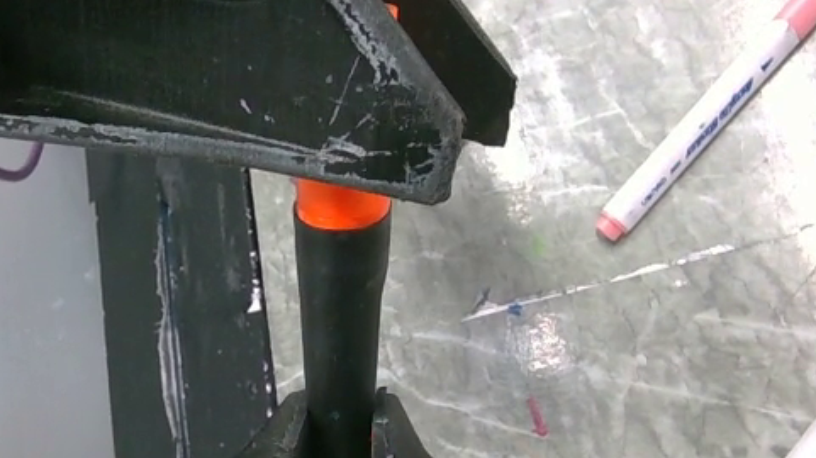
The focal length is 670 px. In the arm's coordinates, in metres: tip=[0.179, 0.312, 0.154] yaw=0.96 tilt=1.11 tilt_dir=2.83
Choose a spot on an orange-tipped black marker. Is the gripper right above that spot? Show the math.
Orange-tipped black marker: at (343, 223)
Spot straight below the gripper: (535, 417)
Offset right in the image ≈ 0.026 m (measured in the arm's xy plane; from this camera angle, the point appears left of the landing spot)
Offset up in the image ≈ 0.028 m
Image right, in the arm's axes = (cos(yaw), sin(yaw)) = (cos(0.96), sin(0.96)) = (0.574, 0.819)
Image up, in the arm's axes = (-sin(yaw), cos(yaw)) = (-0.819, 0.574)
Move = offset right * image right + offset up * image up = 0.026 * (0.574, 0.819) + 0.028 * (-0.819, 0.574) = (-0.008, 0.037) m
New position = tip + move = (0.179, 0.312) + (-0.008, 0.037) = (0.171, 0.349) m
Length of the move = sqrt((-0.008)^2 + 0.037^2) = 0.038 m
Lined up (within 0.02 m)? 0.038 >= 0.02, so no
